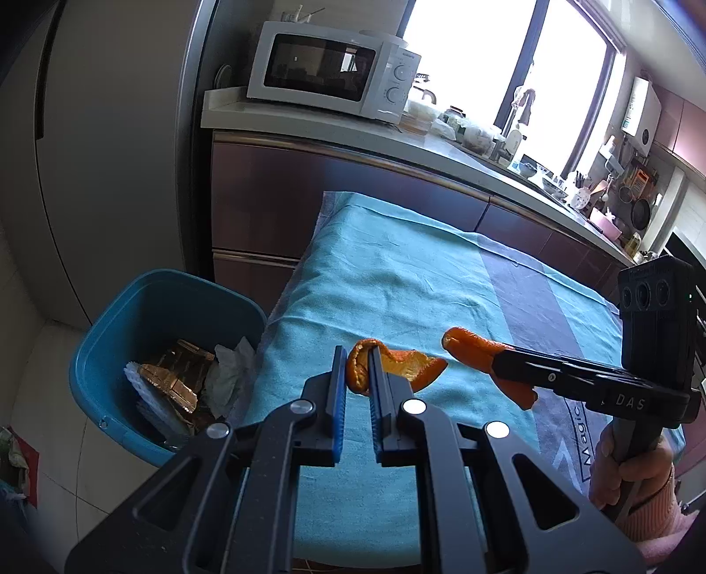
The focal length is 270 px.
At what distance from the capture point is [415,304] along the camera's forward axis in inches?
10.59

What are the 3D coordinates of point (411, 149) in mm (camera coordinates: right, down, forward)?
(127, -308, 554)

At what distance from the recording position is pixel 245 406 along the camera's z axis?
15.9 centimetres

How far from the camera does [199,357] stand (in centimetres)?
32.0

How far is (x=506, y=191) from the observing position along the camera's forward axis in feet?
2.121

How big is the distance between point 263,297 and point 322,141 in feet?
1.615

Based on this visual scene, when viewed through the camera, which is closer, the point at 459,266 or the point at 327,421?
the point at 327,421

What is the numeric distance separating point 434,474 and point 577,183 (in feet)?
6.316

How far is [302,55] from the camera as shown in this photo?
519 mm

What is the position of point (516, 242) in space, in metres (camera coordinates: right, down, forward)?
(0.526, -0.143, 0.772)

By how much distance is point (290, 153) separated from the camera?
52.7 cm

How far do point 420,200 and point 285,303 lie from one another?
51.3cm

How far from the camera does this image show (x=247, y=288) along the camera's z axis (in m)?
0.770

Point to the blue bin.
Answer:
(110, 336)

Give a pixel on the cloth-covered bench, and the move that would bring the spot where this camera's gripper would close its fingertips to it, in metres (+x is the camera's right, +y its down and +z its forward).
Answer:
(397, 283), offset (0.045, -0.038, 0.153)

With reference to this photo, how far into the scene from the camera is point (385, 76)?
56.7 cm

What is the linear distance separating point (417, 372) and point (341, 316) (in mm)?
104

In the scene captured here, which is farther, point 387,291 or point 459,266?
point 459,266

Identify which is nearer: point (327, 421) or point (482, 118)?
point (327, 421)
